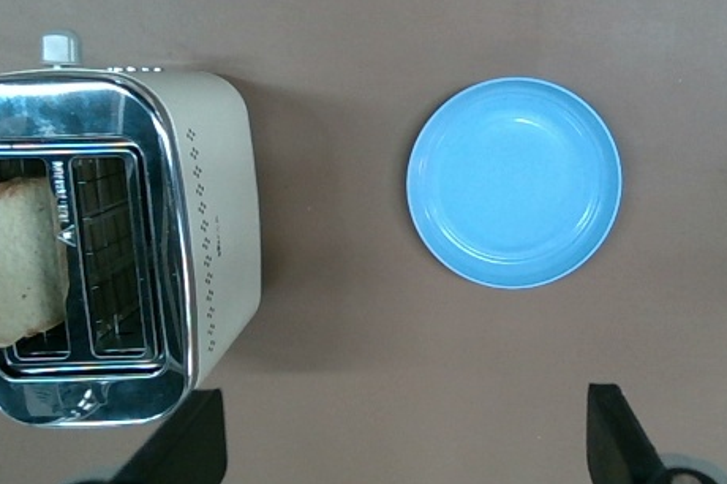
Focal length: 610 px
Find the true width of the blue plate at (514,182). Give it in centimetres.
20.0 centimetres
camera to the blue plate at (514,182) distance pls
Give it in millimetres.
I'd say 582 millimetres.
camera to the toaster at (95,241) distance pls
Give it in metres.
It's 0.426 metres away.
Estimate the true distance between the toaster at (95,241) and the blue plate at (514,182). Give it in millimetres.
It's about 348 millimetres.
